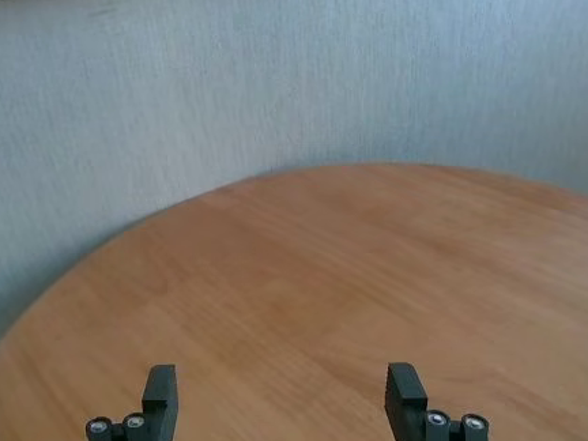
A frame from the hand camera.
Query: What depth does the camera see point (123,347) at?
Result: about 406 millimetres
Query: Estimate how far point (53,217) lies from point (125,391) in the physical scene.
Result: about 220 millimetres
Query: Checking: how far is point (53,217) from my camera right now?
Result: about 508 millimetres
